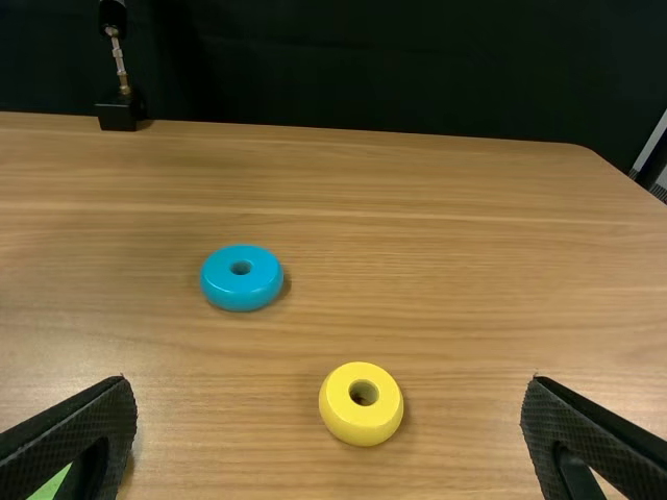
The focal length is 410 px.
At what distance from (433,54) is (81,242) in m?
0.569

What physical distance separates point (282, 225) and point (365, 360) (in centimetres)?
17.0

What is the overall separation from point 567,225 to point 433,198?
5.78 inches

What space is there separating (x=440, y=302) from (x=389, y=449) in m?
0.134

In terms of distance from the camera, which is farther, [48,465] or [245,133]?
[245,133]

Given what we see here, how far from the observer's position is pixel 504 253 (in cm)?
38.7

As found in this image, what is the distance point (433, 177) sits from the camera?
501 mm

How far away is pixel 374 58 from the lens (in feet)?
2.108

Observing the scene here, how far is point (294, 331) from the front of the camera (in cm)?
29.0

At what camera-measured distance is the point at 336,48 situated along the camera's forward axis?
2.083ft

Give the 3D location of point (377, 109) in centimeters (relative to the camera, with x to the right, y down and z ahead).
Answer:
(8.7, -24.3, 69.1)

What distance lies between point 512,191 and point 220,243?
350mm

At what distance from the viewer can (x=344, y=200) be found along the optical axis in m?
0.440

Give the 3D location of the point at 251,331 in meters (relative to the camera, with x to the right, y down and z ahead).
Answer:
(-0.053, 0.057, 0.287)

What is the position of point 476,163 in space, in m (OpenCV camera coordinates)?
(0.203, -0.120, 0.545)

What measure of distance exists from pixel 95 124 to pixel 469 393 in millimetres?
564

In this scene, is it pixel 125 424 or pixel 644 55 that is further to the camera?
pixel 644 55

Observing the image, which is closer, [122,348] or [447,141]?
[122,348]

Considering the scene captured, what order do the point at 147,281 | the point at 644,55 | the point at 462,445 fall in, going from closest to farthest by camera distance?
the point at 462,445 < the point at 147,281 < the point at 644,55

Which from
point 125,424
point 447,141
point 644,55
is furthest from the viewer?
point 644,55

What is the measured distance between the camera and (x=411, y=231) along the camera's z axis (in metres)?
0.404

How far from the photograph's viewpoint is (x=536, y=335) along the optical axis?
1.002 ft

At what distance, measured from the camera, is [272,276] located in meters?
0.305
